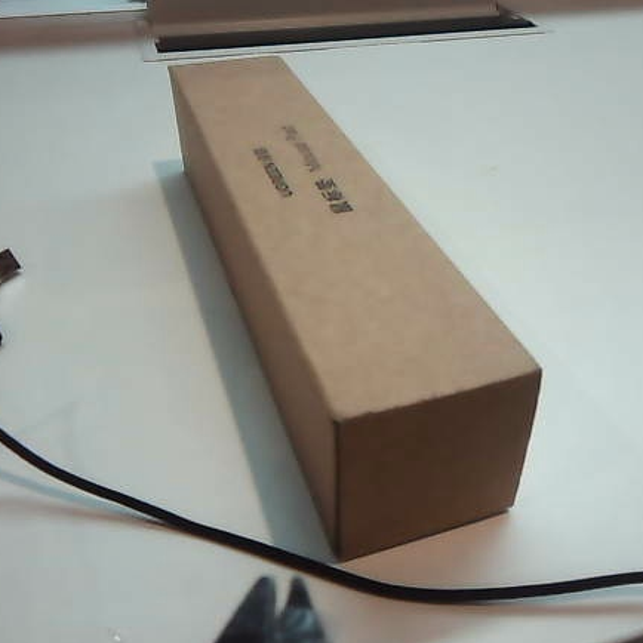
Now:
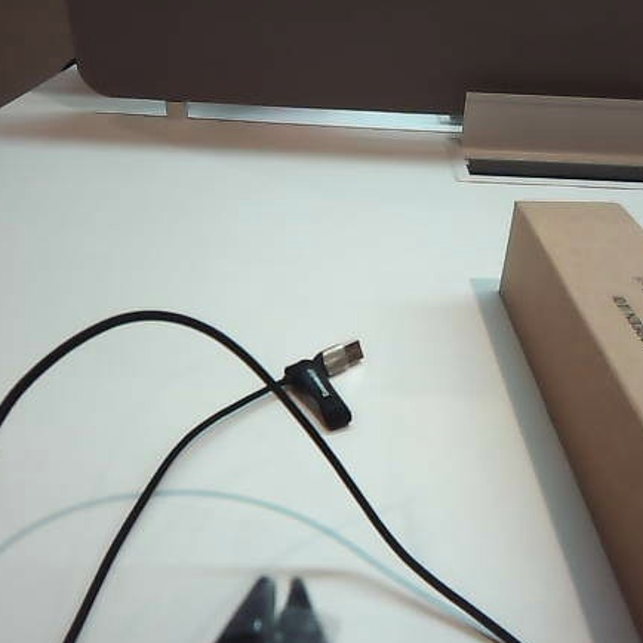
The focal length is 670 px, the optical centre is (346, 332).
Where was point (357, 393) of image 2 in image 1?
[14, 307]
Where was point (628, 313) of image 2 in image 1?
[267, 163]
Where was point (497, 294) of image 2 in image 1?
[182, 174]
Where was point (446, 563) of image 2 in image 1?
[108, 460]
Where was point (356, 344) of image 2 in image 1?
[6, 254]
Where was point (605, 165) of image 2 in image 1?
[303, 27]
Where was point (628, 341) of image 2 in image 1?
[262, 190]
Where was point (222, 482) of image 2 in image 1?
out of view
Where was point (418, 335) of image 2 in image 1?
[91, 232]
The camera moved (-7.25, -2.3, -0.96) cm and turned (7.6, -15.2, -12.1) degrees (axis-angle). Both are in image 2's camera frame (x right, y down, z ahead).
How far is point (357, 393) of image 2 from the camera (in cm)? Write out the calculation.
Match in image 1: (14, 307)
Lens distortion: small
Corrected for the turn = (14, 307) rotated by (-7.6, 15.2, 12.1) degrees = (216, 349)
Shift in x = 216 - 357 = -141 px
Pixels from centre = 216 - 346 = -130 px
Depth = (focal length * move right - pixels from centre * move ahead) / shift = (670 * (-7.25) - (-130) * (-0.96)) / (-141) = (-4857.5 - 124.8) / (-141) = -4982.3 / (-141) = 35.3 cm
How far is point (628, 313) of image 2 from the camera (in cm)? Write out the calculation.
Match in image 1: (267, 163)
Lens distortion: small
Corrected for the turn = (267, 163) rotated by (-7.6, 15.2, 12.1) degrees = (472, 260)
Shift in x = 472 - 628 = -156 px
Pixels from centre = 472 - 346 = 126 px
Depth = (focal length * move right - pixels from centre * move ahead) / shift = (670 * (-7.25) - 126 * (-0.96)) / (-156) = (-4857.5 - (-120.96)) / (-156) = -4736.54 / (-156) = 30.4 cm
